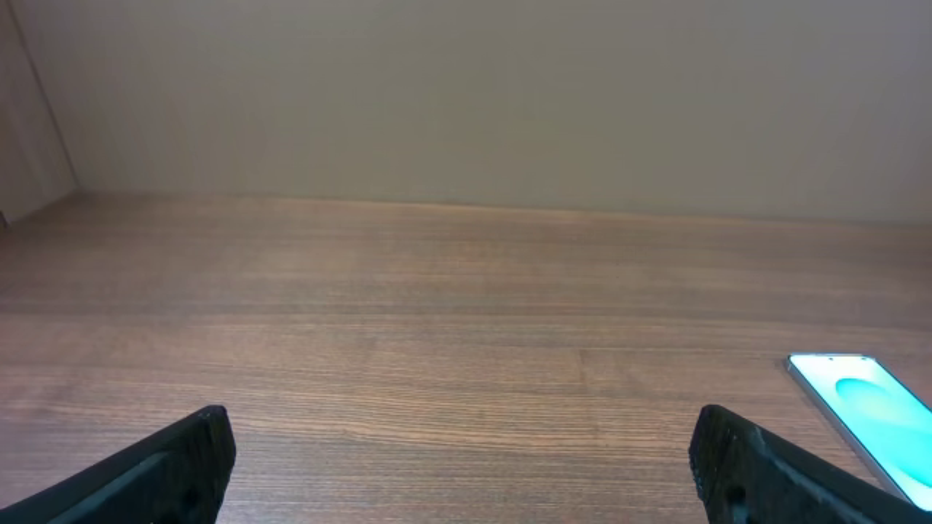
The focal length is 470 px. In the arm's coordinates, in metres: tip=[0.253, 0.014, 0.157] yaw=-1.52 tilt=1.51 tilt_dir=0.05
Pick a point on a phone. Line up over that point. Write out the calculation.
Phone: pixel (878, 415)
Where the gripper would land: below the picture
Error right in the picture ~ 0.293 m
Error up in the picture ~ 0.164 m
Picture right, in the arm's axes = (cos(yaw), sin(yaw)) = (cos(-1.52), sin(-1.52)) = (0.051, -0.999)
Picture up, in the arm's axes = (-sin(yaw), cos(yaw)) = (0.999, 0.051)
Move = error right * picture right + error up * picture up = 0.293 * (0.051, -0.999) + 0.164 * (0.999, 0.051) = (0.179, -0.284) m
New position = tip + move = (0.253, 0.014) + (0.179, -0.284) = (0.432, -0.270) m
Distance to move = sqrt(0.179**2 + (-0.284)**2) = 0.336 m
Already lined up (within 0.02 m)? 0.336 >= 0.02, so no
